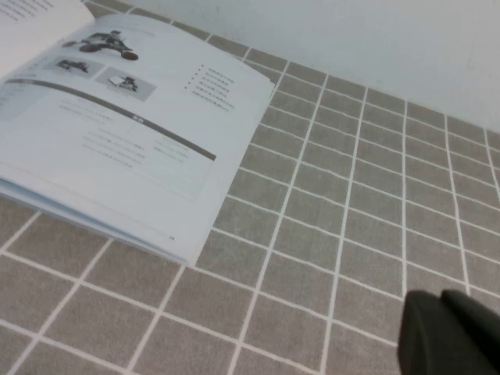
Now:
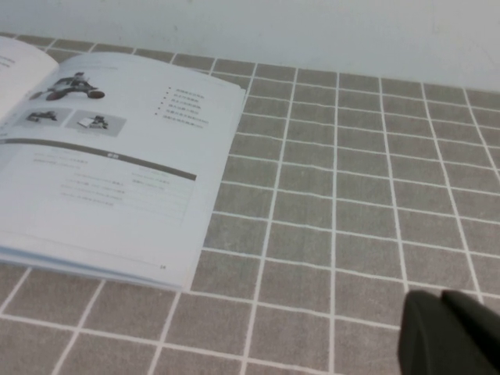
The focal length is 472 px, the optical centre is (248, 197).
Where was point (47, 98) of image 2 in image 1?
[80, 49]
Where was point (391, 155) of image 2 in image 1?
[407, 177]
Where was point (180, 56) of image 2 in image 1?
[216, 37]
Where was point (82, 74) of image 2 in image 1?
[118, 33]
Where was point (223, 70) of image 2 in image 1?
[256, 60]
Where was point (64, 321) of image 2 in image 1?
[67, 271]
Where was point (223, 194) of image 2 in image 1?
[239, 180]
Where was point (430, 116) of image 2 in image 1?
[448, 147]
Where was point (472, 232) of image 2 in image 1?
[474, 266]
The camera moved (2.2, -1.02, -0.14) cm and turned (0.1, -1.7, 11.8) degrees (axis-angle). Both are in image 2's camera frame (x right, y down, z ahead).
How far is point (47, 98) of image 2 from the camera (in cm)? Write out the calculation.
In image 1: (80, 49)
Lens distortion: small
Corrected for the turn = (80, 49) rotated by (-0.1, 1.7, -11.8) degrees = (69, 87)
Shift in x = 69 - 47 = 22 px
Pixels from centre = 69 - 248 = -179 px
Depth = (focal length × move right - pixels from centre × move ahead) / shift = (472 × 2.2 - (-179) × (-0.14)) / 22 = (1038.4 - 25.06) / 22 = 1013.34 / 22 = 46.1 cm
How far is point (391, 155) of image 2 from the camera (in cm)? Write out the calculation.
In image 1: (407, 177)
Lens distortion: small
Corrected for the turn = (407, 177) rotated by (-0.1, 1.7, -11.8) degrees = (415, 144)
Shift in x = 415 - 391 = 24 px
Pixels from centre = 415 - 248 = 167 px
Depth = (focal length × move right - pixels from centre × move ahead) / shift = (472 × 2.2 - 167 × (-0.14)) / 24 = (1038.4 - (-23.38)) / 24 = 1061.78 / 24 = 44.2 cm
